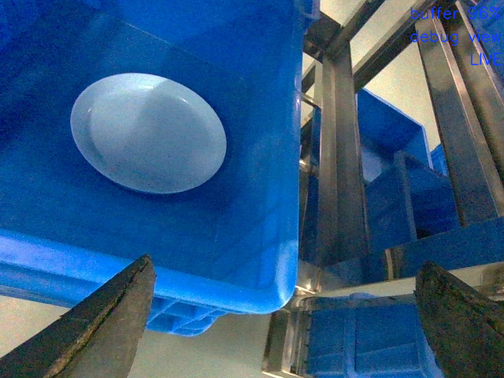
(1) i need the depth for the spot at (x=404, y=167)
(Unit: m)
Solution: 0.717 metres
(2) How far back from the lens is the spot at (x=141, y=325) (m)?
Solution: 0.091 metres
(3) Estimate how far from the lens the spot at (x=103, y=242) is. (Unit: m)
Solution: 0.316 metres
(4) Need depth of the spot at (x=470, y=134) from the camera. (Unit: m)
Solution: 0.451 metres
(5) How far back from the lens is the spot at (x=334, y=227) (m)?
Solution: 0.500 metres
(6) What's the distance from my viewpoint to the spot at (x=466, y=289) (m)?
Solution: 0.084 metres
